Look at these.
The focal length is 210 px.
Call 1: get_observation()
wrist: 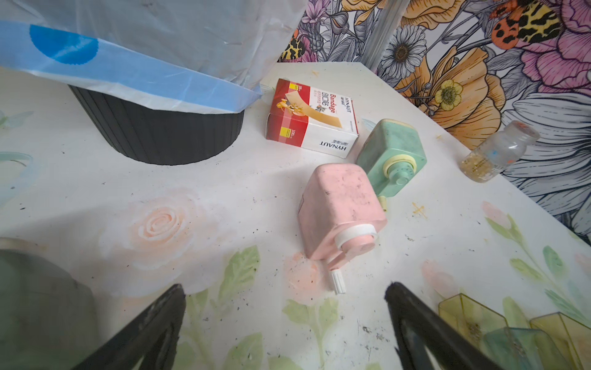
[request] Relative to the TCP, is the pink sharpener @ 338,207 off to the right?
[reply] yes
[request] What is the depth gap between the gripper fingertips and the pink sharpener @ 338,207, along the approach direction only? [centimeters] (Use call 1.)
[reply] 8.0 cm
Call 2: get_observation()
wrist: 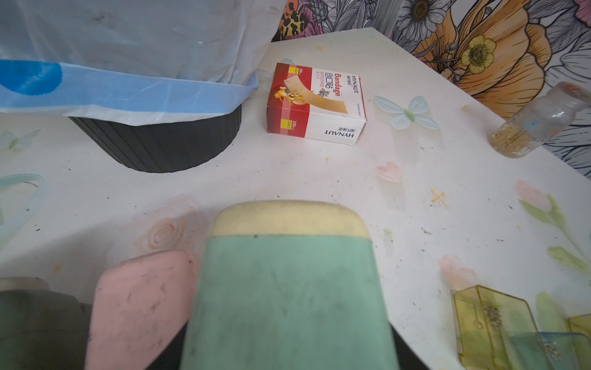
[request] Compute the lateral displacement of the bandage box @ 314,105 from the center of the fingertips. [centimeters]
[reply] 3.4 cm right
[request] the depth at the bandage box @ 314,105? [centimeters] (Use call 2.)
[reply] 28.0 cm
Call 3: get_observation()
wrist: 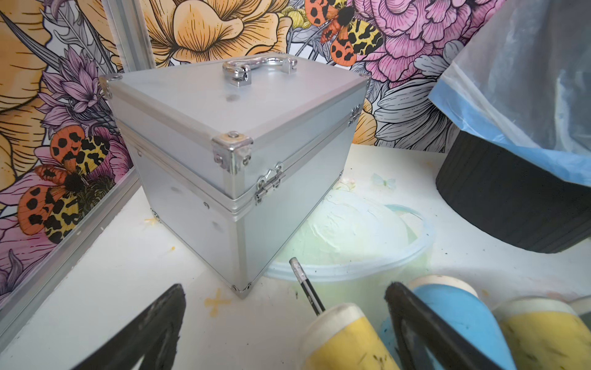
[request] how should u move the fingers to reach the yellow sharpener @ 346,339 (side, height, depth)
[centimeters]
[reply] 3.1 cm right; 3.6 cm down; 0.1 cm forward
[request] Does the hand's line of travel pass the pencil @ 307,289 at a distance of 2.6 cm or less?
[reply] no
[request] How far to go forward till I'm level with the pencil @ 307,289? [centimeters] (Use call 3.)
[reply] 3.9 cm
